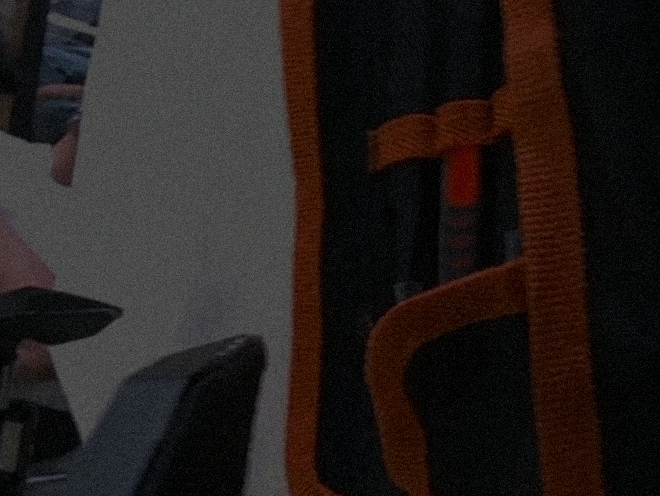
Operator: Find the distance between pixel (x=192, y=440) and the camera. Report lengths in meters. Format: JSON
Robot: {"estimate_m": 0.072}
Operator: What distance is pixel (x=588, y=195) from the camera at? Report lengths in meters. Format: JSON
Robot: {"estimate_m": 0.110}
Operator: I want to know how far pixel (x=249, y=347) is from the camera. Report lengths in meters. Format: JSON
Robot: {"estimate_m": 0.100}
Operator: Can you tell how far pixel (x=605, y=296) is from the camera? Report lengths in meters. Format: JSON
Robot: {"estimate_m": 0.106}
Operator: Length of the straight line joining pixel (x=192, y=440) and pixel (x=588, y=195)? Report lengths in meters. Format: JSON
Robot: {"estimate_m": 0.072}
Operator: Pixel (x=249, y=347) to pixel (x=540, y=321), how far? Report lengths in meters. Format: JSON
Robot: {"estimate_m": 0.047}
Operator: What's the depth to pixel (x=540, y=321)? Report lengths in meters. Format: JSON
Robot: {"estimate_m": 0.113}
